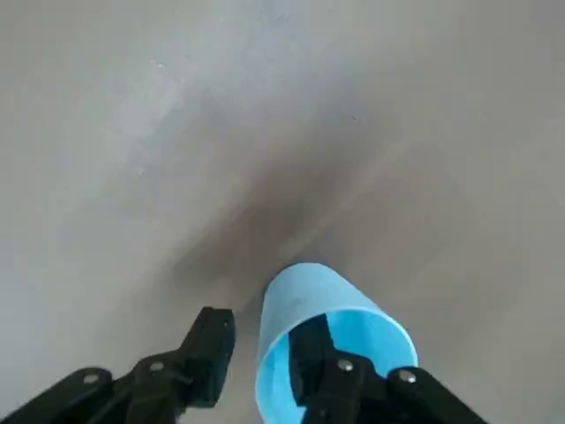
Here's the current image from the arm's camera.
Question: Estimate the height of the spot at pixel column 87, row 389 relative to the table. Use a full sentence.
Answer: Measured up from the table, the spot at pixel column 87, row 389 is at 12.8 centimeters.

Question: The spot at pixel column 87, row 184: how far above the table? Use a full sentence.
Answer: Relative to the table, the height of the spot at pixel column 87, row 184 is 0.0 centimeters.

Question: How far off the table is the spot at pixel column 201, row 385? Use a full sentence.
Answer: Relative to the table, the height of the spot at pixel column 201, row 385 is 11.7 centimeters.

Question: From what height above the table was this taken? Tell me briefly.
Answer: The lens's height over the table is 20.9 centimeters.

